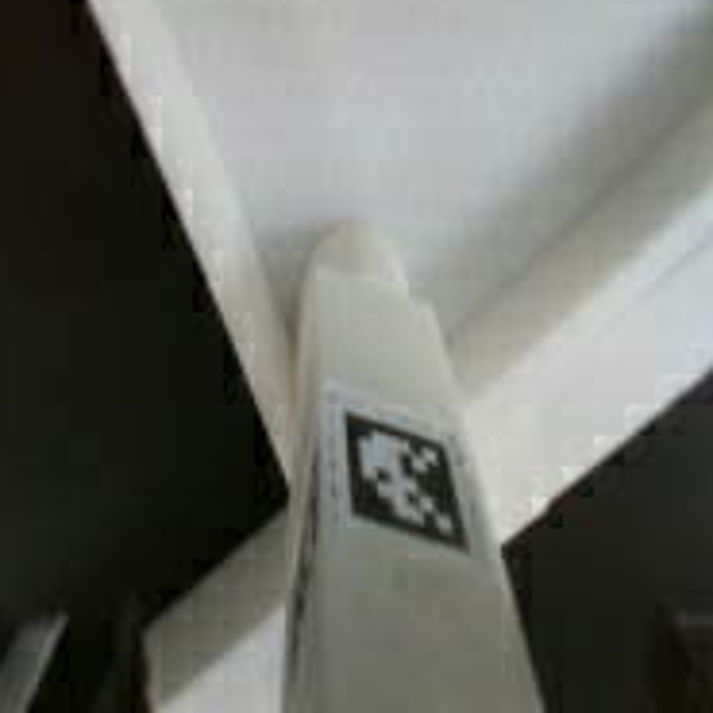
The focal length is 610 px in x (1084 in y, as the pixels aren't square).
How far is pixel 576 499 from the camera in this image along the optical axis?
0.209 metres

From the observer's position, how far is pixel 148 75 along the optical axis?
14.5 cm

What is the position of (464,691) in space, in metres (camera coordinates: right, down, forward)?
(0.014, 0.024, 0.079)

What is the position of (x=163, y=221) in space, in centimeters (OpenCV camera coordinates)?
(-5.6, -2.2, 17.7)

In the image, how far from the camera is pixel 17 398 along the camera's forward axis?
0.187m

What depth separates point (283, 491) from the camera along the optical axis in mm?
201

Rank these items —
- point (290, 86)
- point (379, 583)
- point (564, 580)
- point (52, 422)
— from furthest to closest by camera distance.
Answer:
point (564, 580) → point (52, 422) → point (290, 86) → point (379, 583)

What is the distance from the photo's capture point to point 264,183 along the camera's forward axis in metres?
0.175

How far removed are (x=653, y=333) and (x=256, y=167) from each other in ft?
0.372

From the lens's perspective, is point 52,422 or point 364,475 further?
point 52,422

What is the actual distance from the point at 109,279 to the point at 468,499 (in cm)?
12.1

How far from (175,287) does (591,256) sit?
4.76 inches

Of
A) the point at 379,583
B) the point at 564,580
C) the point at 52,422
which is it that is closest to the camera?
the point at 379,583

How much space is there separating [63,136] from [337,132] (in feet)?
0.251

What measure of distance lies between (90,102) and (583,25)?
0.138m

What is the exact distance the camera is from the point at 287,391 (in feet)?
0.552

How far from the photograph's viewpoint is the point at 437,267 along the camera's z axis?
0.604 feet

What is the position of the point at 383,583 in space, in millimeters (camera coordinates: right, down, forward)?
(4, 19, 88)

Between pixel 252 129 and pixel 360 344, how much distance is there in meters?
0.061

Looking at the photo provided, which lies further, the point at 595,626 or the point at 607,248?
the point at 595,626

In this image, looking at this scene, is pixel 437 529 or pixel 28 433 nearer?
pixel 437 529

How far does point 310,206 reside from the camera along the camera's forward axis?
17.7cm

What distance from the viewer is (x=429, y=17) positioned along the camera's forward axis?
167 mm
